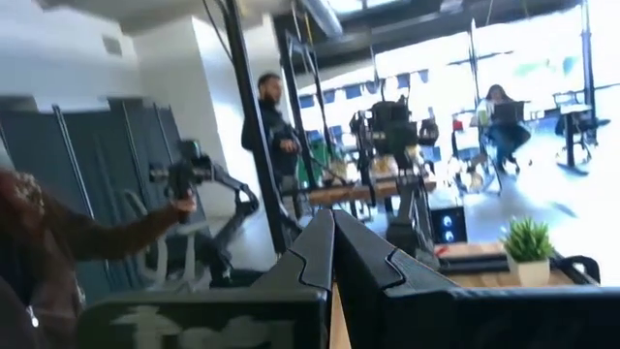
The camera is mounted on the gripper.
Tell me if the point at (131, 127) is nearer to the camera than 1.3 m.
No.
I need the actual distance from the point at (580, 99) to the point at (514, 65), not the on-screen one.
Straight-line distance, the point at (580, 99) to the point at (514, 65): 0.92 m.
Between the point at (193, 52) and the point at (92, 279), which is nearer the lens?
Of the point at (92, 279) and the point at (193, 52), the one in front from the camera's view is the point at (92, 279).
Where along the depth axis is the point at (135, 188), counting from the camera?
Looking through the camera, the point at (135, 188) is about 3.07 m away.
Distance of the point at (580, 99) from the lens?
The camera sees the point at (580, 99) at a depth of 4.07 m.
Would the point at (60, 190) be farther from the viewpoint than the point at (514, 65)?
No.
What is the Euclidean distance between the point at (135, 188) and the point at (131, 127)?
As the crow flies, the point at (135, 188) to the point at (131, 127) is 0.64 m.
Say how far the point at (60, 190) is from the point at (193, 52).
The distance of the point at (60, 190) from the point at (193, 52) is about 2.20 m.
